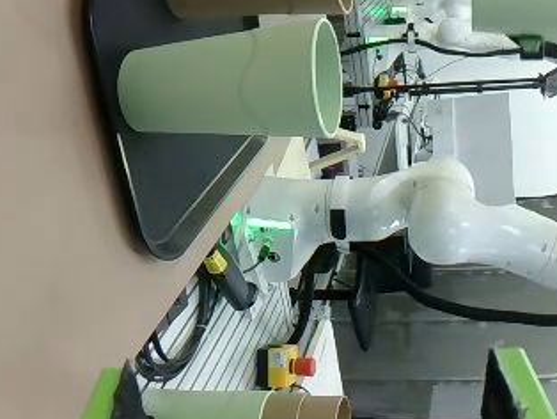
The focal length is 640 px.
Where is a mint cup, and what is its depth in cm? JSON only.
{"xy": [270, 79], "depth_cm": 41.6}
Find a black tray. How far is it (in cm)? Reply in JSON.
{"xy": [176, 176], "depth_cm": 59.6}
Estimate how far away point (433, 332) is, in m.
3.879
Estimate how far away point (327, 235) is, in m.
1.093
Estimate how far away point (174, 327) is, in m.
0.880
